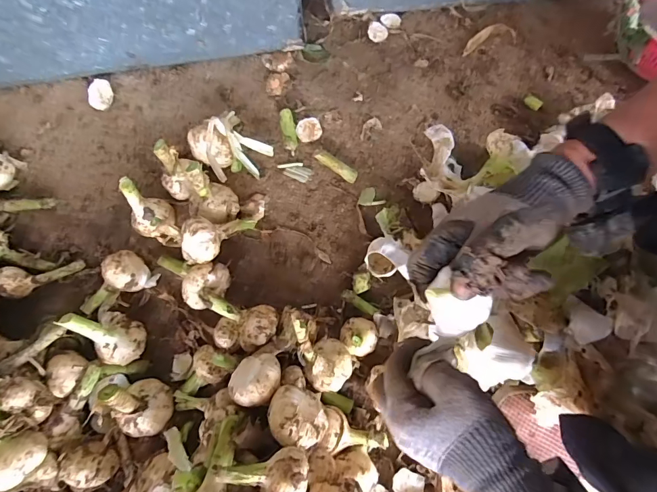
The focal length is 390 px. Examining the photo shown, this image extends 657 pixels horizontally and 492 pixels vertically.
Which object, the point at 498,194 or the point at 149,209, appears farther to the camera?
the point at 149,209

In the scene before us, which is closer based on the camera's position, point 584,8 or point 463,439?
point 463,439

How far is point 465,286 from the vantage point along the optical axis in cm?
27.1

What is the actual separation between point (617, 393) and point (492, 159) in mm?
302

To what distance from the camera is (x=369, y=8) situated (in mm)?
601

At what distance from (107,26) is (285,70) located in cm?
23.8

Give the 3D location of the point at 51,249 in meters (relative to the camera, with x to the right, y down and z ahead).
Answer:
(-0.369, 0.004, 0.515)

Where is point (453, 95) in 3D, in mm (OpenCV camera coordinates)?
(186, -223, 572)

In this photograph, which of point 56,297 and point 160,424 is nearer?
point 160,424

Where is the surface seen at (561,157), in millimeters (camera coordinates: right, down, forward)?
(178, -67, 294)

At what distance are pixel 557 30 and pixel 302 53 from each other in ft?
1.300

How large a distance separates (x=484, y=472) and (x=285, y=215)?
1.218 feet

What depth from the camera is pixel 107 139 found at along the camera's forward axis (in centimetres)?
56.0

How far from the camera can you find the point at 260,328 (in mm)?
427

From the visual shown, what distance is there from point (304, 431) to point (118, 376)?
10.01 inches

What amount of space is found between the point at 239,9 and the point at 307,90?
0.451ft

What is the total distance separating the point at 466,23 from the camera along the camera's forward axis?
610 mm

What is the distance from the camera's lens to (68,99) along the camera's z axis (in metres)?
0.575

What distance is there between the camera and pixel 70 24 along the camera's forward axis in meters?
0.489

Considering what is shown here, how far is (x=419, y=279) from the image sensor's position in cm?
32.1

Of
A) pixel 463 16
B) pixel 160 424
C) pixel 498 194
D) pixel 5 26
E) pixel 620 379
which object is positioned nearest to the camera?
pixel 498 194

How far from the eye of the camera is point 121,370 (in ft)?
1.504

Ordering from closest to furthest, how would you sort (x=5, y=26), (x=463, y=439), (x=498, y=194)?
(x=463, y=439), (x=498, y=194), (x=5, y=26)
